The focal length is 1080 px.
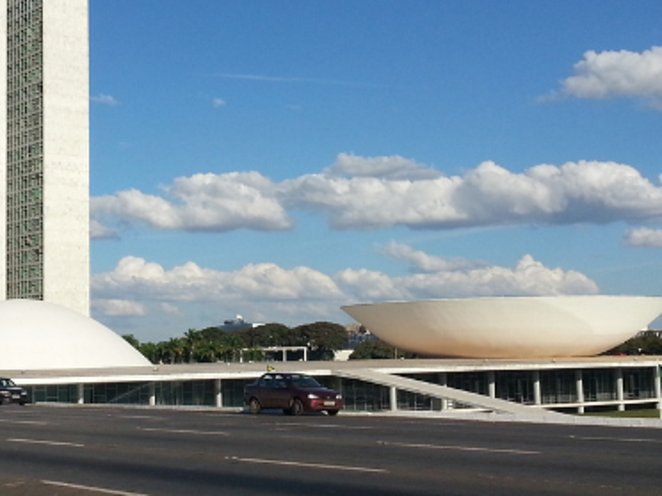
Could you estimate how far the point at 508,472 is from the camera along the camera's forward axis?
17408 millimetres

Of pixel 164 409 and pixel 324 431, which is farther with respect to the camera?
pixel 164 409

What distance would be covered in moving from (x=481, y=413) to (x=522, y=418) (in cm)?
372

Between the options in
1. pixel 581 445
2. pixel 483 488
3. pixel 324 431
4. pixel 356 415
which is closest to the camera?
pixel 483 488

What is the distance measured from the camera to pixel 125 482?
17000 millimetres

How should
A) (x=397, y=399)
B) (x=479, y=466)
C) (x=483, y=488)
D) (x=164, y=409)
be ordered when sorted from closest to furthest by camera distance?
(x=483, y=488) < (x=479, y=466) < (x=164, y=409) < (x=397, y=399)

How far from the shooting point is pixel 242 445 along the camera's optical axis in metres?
23.7

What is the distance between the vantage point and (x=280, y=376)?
38.2 metres

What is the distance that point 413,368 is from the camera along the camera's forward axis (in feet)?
252

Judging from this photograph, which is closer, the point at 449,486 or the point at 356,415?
the point at 449,486

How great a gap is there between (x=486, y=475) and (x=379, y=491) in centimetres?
240

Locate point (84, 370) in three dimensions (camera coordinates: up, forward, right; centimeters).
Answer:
(-906, 7870, -1813)

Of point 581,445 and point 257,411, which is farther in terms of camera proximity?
point 257,411

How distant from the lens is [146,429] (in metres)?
29.9

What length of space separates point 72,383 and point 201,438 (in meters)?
45.3

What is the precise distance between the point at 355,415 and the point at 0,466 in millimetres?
19164

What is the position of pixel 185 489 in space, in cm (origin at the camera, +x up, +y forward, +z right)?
(-357, 1594, -215)

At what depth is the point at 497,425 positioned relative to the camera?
3019 centimetres

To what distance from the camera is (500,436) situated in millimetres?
25555

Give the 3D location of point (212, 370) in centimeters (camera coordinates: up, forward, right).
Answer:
(-888, 7792, -857)

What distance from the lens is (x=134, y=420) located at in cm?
3516

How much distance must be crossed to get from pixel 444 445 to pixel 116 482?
26.7 ft

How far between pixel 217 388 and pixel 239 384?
4.02 metres
